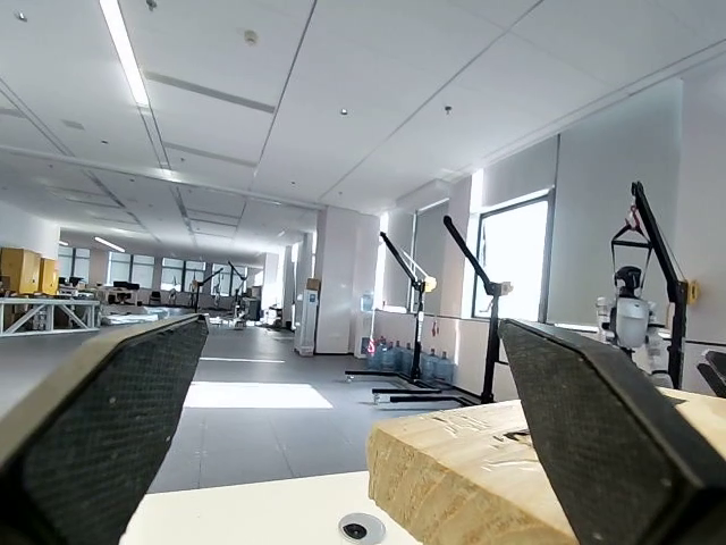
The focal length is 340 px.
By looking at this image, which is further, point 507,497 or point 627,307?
point 627,307

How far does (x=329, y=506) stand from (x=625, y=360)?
0.480 m

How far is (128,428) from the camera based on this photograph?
0.211ft

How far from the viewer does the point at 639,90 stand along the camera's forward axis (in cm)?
239.9

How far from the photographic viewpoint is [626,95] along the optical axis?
2461 millimetres

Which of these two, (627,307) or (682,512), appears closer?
(682,512)

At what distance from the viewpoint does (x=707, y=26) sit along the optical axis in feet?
5.962

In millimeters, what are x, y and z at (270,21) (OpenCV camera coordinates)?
(-596, -1792, 2237)

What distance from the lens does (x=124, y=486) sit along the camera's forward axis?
64mm

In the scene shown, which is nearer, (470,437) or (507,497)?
(507,497)

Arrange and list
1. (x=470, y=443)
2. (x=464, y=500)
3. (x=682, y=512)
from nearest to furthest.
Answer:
(x=682, y=512) → (x=464, y=500) → (x=470, y=443)

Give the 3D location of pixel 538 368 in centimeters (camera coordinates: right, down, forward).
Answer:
(3.9, 1.6, 7.6)

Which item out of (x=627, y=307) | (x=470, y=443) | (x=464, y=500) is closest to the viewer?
(x=464, y=500)

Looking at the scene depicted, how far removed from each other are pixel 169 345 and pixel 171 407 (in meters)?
0.015

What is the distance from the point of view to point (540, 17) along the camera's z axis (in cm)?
197.1

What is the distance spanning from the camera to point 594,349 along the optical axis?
0.064 meters

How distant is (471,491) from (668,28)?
2.905 meters

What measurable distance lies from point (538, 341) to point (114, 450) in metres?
0.085

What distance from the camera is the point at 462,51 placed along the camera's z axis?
2.295 m

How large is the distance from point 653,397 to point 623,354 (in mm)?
10

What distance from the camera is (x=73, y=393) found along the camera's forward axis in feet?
0.172

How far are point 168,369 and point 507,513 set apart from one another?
0.393ft

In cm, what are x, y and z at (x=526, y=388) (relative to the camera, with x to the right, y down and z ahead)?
(3.9, 2.2, 8.2)
